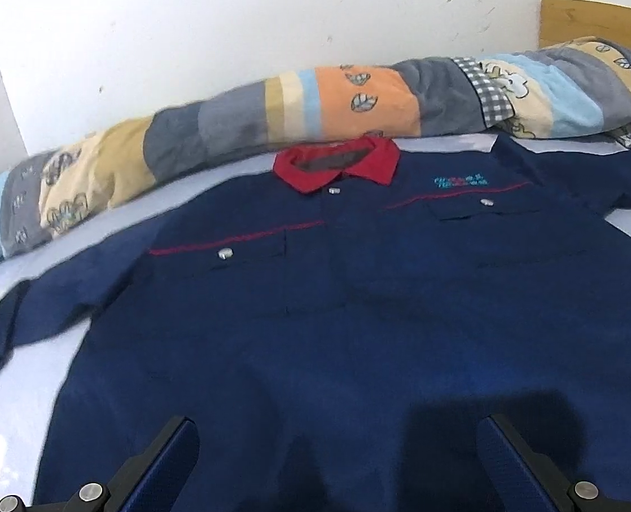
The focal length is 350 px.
[INFO] pixel <438, 379> observed depth: 17 centimeters
[INFO] pixel <83, 101> observed depth: 89 centimeters
[INFO] pixel <211, 497> observed depth: 14 centimeters
[INFO] pixel <407, 99> observed depth: 48 centimeters
